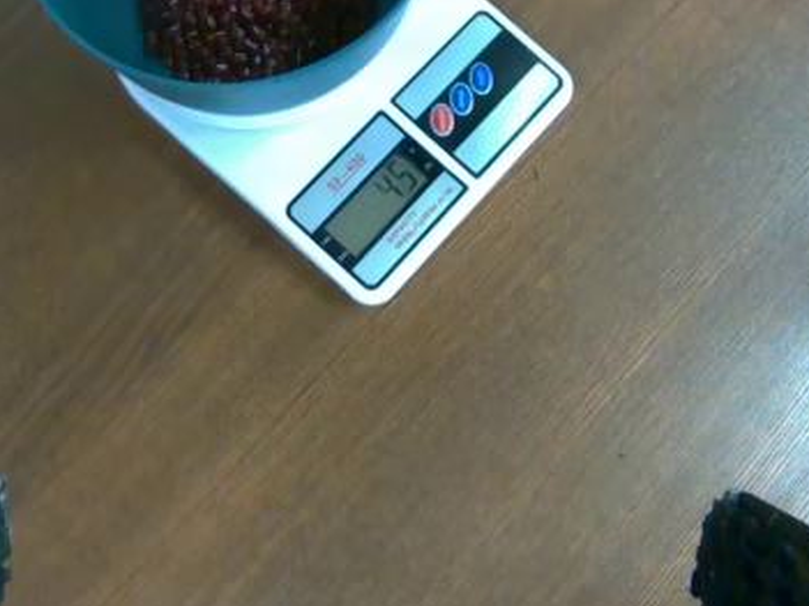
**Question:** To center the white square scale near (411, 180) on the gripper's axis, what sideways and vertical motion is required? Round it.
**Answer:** right 1 inch, down 2 inches

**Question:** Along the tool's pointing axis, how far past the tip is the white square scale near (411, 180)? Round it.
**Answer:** 10 inches

